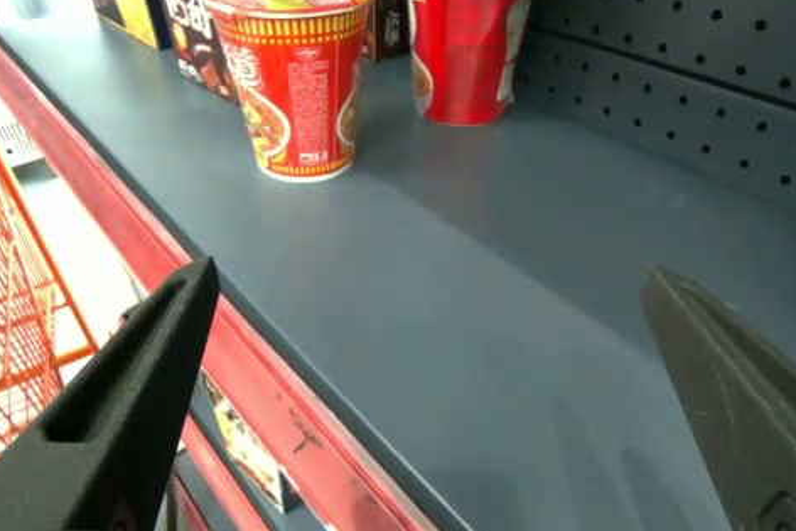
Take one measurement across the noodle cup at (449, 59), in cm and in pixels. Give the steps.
Real span ≈ 8.2 cm
Edge pixels: (412, 59), (515, 59)
Apparent span = 515 - 412 = 103 px
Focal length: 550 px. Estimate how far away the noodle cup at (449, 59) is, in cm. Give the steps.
Depth = focal length · real span / apparent span = 550 · 8.2 / 103 = 43.8 cm
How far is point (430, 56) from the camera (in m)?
0.436
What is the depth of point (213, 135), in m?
0.437
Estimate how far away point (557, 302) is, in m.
0.303
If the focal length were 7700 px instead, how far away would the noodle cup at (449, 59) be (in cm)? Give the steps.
Depth = focal length · real span / apparent span = 7700 · 8.2 / 103 = 613.0 cm
